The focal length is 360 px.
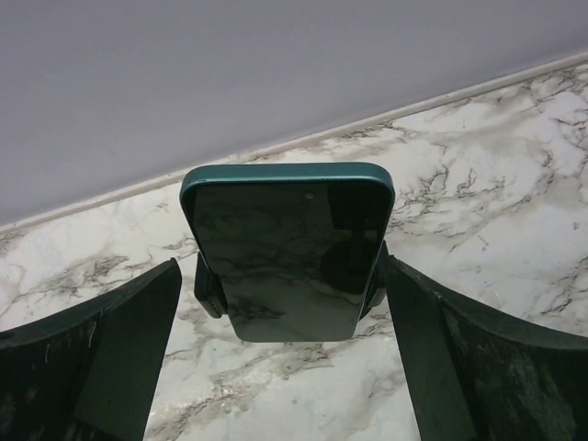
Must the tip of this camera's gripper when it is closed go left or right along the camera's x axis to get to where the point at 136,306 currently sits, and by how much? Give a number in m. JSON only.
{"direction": "left", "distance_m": 0.043}

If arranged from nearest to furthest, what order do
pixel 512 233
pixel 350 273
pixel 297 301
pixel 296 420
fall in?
pixel 350 273 → pixel 297 301 → pixel 296 420 → pixel 512 233

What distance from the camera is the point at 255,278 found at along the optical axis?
0.155m

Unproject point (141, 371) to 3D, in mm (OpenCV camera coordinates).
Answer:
(-49, 47, 112)

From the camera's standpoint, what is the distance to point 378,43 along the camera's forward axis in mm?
320

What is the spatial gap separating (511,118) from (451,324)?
0.383 m

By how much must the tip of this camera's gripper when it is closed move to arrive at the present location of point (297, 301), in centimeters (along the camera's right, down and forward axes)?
(0.6, 1.8, 2.3)

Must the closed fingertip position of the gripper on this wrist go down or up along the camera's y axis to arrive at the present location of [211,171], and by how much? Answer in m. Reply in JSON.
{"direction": "up", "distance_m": 0.036}

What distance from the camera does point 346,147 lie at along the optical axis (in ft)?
1.310

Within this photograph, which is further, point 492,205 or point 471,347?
point 492,205

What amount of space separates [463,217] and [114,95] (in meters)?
0.338

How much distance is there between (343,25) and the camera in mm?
291

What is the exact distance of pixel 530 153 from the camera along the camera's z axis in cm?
37.0

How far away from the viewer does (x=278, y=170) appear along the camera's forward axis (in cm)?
11.1

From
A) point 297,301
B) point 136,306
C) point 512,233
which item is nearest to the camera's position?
point 136,306

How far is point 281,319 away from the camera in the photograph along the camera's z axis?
191mm

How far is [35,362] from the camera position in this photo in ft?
0.222

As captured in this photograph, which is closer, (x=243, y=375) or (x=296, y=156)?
(x=243, y=375)

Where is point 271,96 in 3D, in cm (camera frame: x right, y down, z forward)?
(-2.4, -12.2, 34.7)

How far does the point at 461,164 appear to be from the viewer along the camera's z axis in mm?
376

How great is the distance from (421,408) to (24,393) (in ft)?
0.331

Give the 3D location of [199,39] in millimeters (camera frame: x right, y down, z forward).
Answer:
(-73, -138, 269)

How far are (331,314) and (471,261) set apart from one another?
0.721ft

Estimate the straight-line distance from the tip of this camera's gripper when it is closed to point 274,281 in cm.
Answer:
1.1

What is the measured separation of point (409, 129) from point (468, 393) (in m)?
0.359

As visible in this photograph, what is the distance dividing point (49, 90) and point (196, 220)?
0.787 ft

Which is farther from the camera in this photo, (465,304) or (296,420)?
(296,420)
